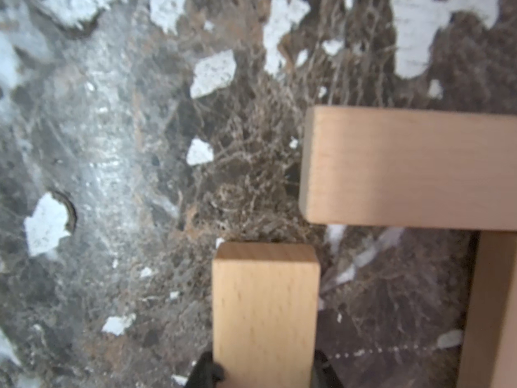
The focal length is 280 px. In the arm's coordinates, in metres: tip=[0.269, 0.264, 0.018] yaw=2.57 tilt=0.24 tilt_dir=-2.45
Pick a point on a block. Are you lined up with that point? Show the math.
Block: at (265, 300)
Going straight down, the gripper lands at: (262, 368)
Gap right in the picture ≈ -0.001 m
Gap up in the picture ≈ 0.031 m
Picture right, in the arm's axes = (cos(yaw), sin(yaw)) = (cos(2.57), sin(2.57)) = (-0.841, 0.541)
Picture up, in the arm's axes = (-sin(yaw), cos(yaw)) = (-0.541, -0.841)
Move = gap right × picture right + gap up × picture up = -0.001 × (-0.841, 0.541) + 0.031 × (-0.541, -0.841) = (-0.016, -0.027) m
New position = tip + move = (0.269, 0.264) + (-0.016, -0.027) = (0.253, 0.237) m
Distance to move = √((-0.016)² + (-0.027)²) = 0.031 m
Lined up (within 0.02 m)? 0.031 ≥ 0.02, so no
